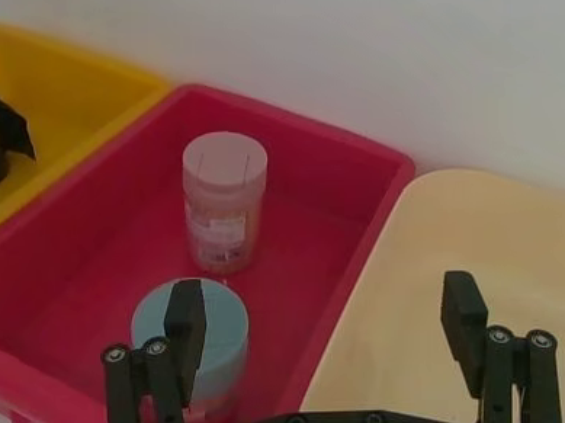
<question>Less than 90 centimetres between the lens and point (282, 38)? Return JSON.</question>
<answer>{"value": true}</answer>
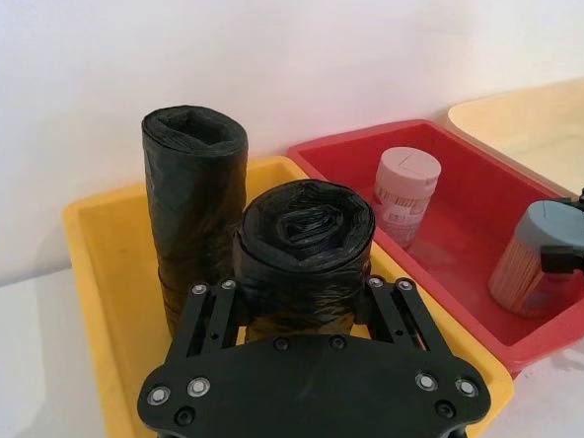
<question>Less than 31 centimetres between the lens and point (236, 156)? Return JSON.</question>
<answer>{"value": true}</answer>
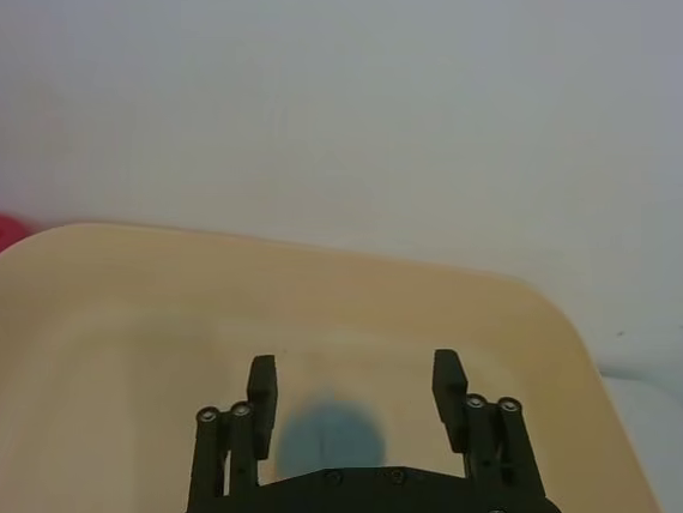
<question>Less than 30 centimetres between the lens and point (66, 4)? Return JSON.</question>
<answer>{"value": true}</answer>
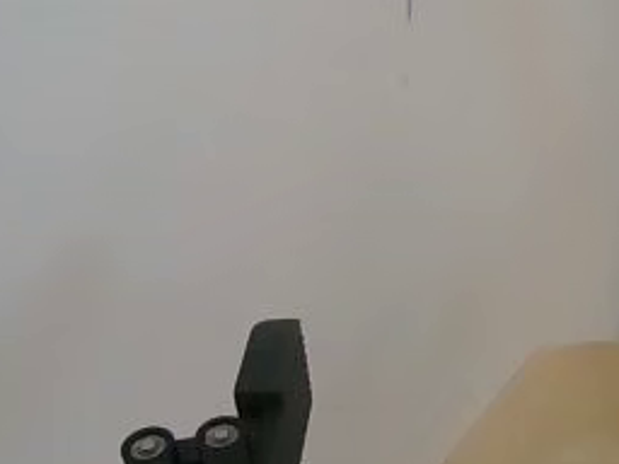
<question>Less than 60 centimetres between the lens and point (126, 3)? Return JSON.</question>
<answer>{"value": true}</answer>
